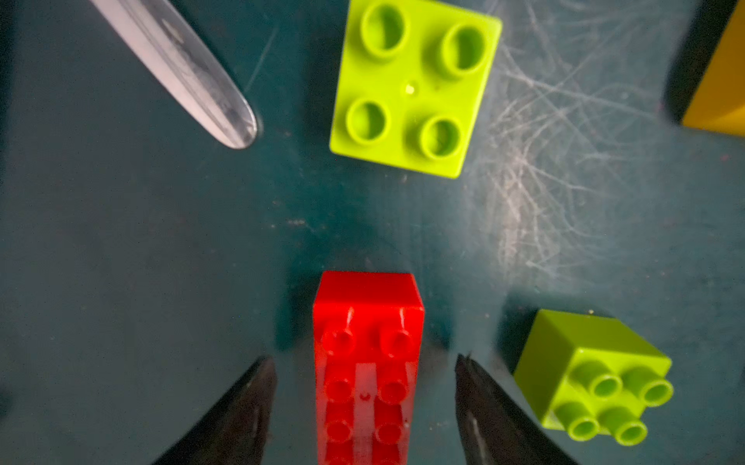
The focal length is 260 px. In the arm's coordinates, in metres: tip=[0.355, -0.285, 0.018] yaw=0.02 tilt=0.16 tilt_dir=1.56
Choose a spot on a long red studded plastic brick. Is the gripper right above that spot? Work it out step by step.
Long red studded plastic brick: at (367, 374)
Where the gripper would land: (368, 372)
Error right in the picture ≈ -0.001 m
Error up in the picture ≈ 0.014 m
Picture right, in the arm's axes = (cos(yaw), sin(yaw)) = (cos(0.02), sin(0.02)) = (1.000, 0.020)
Picture up, in the arm's axes = (-sin(yaw), cos(yaw)) = (-0.020, 1.000)
Move = error right × picture right + error up × picture up = -0.001 × (1.000, 0.020) + 0.014 × (-0.020, 1.000) = (-0.001, 0.014) m
Target = tip + move = (0.355, -0.285) + (-0.001, 0.014) = (0.354, -0.271) m
Length of the move = √((-0.001)² + 0.014²) = 0.014 m
Lined up (within 0.02 m)? 0.014 < 0.02, so yes
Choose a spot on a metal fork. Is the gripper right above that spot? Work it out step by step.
Metal fork: at (177, 68)
Where the gripper would land: (368, 372)
Error right in the picture ≈ -0.051 m
Error up in the picture ≈ 0.093 m
Picture right, in the arm's axes = (cos(yaw), sin(yaw)) = (cos(0.02), sin(0.02)) = (1.000, 0.020)
Picture up, in the arm's axes = (-sin(yaw), cos(yaw)) = (-0.020, 1.000)
Move = error right × picture right + error up × picture up = -0.051 × (1.000, 0.020) + 0.093 × (-0.020, 1.000) = (-0.053, 0.092) m
Target = tip + move = (0.355, -0.285) + (-0.053, 0.092) = (0.302, -0.193) m
Length of the move = √((-0.053)² + 0.092²) = 0.106 m
Lined up (within 0.02 m)? 0.106 ≥ 0.02, so no
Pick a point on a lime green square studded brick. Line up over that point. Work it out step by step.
Lime green square studded brick: at (415, 86)
Where the gripper would land: (368, 372)
Error right in the picture ≈ 0.012 m
Error up in the picture ≈ 0.088 m
Picture right, in the arm's axes = (cos(yaw), sin(yaw)) = (cos(0.02), sin(0.02)) = (1.000, 0.020)
Picture up, in the arm's axes = (-sin(yaw), cos(yaw)) = (-0.020, 1.000)
Move = error right × picture right + error up × picture up = 0.012 × (1.000, 0.020) + 0.088 × (-0.020, 1.000) = (0.010, 0.088) m
Target = tip + move = (0.355, -0.285) + (0.010, 0.088) = (0.365, -0.197) m
Length of the move = √(0.010² + 0.088²) = 0.089 m
Already lined up (within 0.02 m)? 0.089 ≥ 0.02, so no
